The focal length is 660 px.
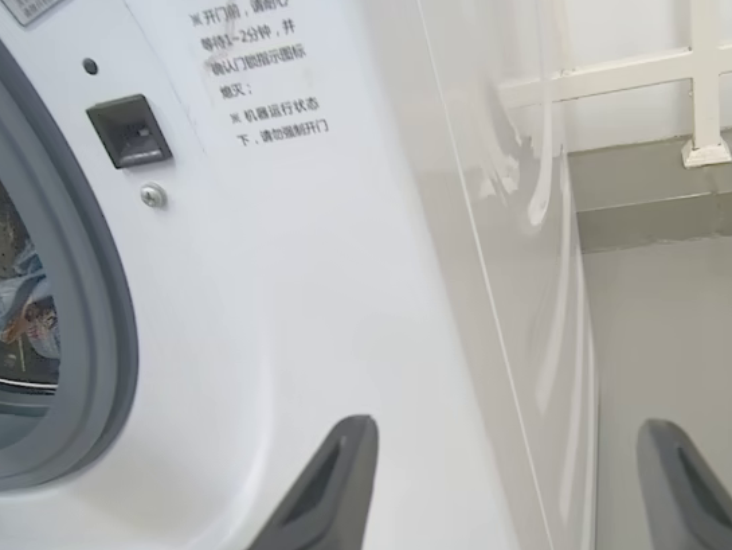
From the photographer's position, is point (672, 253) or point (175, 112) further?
point (672, 253)

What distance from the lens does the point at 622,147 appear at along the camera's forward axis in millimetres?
1053

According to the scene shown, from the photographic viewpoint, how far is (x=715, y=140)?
0.943 metres

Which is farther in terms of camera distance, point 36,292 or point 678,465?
point 36,292

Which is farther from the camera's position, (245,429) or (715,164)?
(715,164)

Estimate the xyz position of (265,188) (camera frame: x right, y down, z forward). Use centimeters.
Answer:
(-3.0, -2.6, 21.3)

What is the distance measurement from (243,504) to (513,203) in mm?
192

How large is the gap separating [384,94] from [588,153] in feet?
3.136

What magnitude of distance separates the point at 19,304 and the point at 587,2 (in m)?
0.811

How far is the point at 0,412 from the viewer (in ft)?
1.414

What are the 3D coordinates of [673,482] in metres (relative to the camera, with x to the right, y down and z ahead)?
(0.041, 0.027, 0.081)

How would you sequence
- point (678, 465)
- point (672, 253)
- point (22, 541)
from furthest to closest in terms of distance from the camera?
point (672, 253) > point (22, 541) > point (678, 465)

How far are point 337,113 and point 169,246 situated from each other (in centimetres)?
9.7

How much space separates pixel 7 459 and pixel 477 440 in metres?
0.258

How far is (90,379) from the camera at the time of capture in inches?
12.13

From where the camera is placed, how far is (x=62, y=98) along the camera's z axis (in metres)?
0.239

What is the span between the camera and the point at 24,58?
0.234 metres

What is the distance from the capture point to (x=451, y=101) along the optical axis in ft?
0.751

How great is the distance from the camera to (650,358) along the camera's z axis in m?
0.738

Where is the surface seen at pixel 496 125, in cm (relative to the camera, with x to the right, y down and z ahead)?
(5.8, -6.6, 29.6)

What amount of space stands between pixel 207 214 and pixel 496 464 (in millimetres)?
141

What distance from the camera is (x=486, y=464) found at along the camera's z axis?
251 millimetres

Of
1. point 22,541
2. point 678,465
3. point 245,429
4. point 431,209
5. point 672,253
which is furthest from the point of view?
point 672,253
